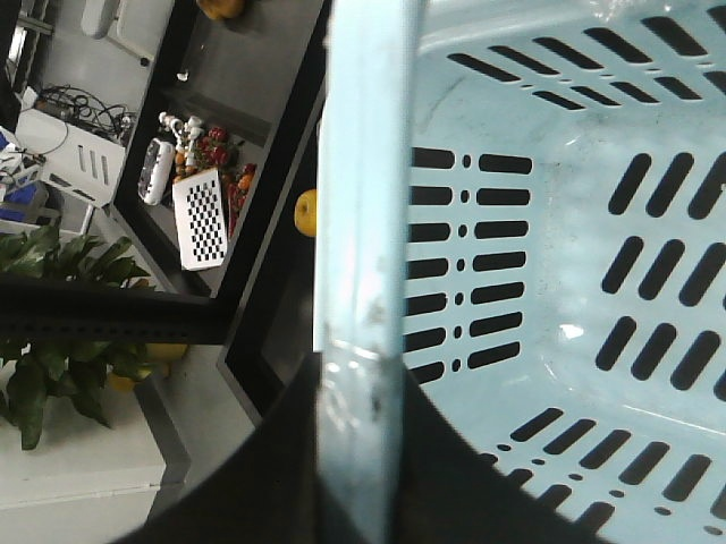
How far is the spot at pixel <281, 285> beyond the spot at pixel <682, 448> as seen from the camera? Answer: 0.77 m
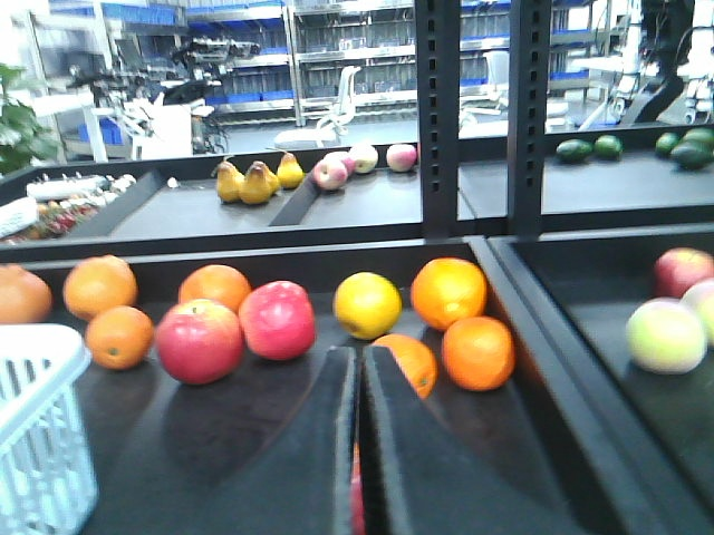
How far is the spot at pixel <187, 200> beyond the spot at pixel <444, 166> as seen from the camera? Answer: 0.60 m
